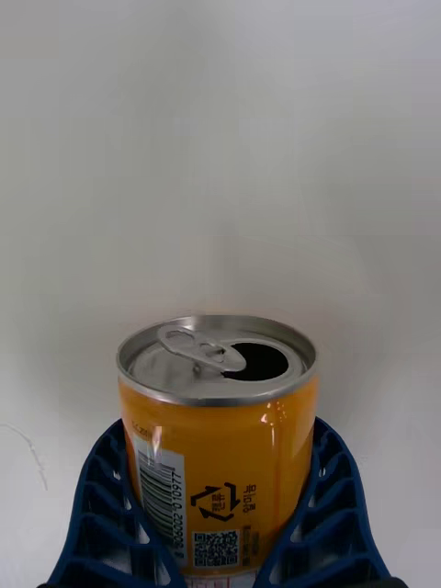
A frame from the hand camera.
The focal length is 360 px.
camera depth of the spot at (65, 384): 0.150 meters
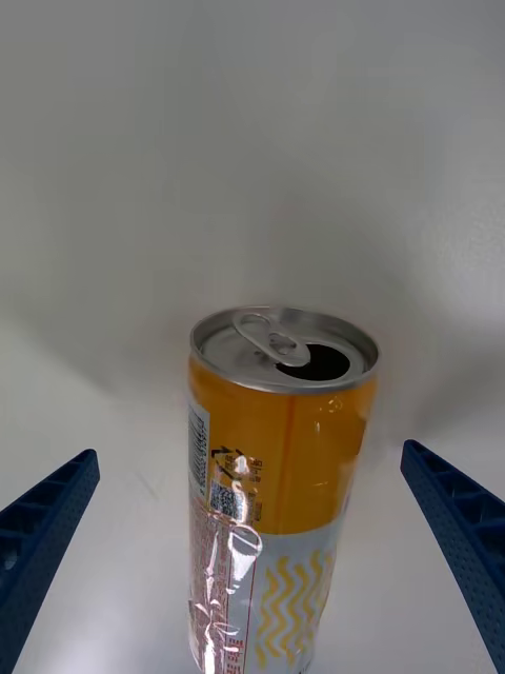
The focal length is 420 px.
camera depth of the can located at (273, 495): 0.106 meters
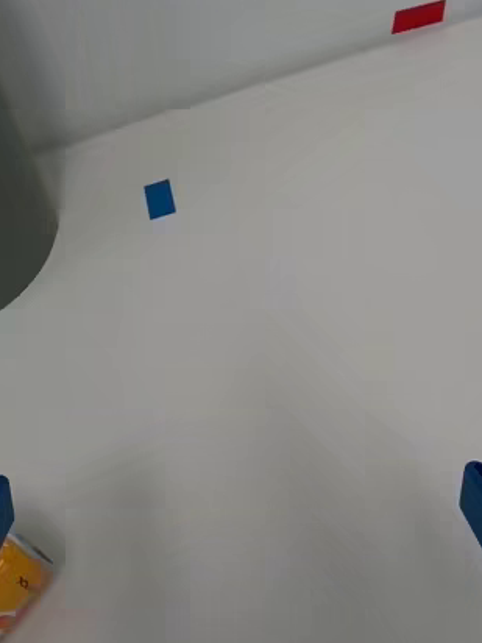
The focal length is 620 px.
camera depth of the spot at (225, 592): 0.264 meters
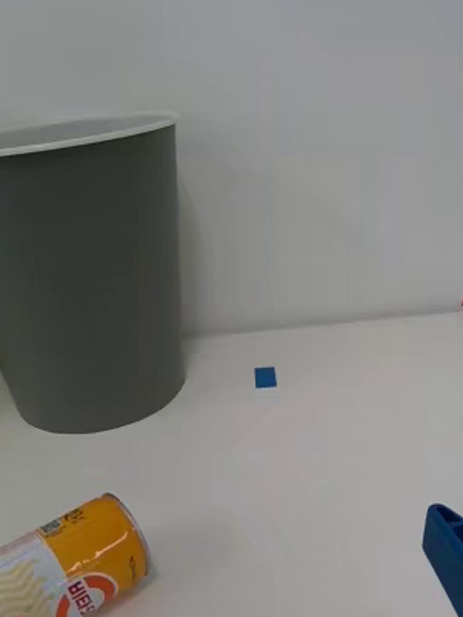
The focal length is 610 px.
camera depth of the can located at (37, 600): 0.281 meters
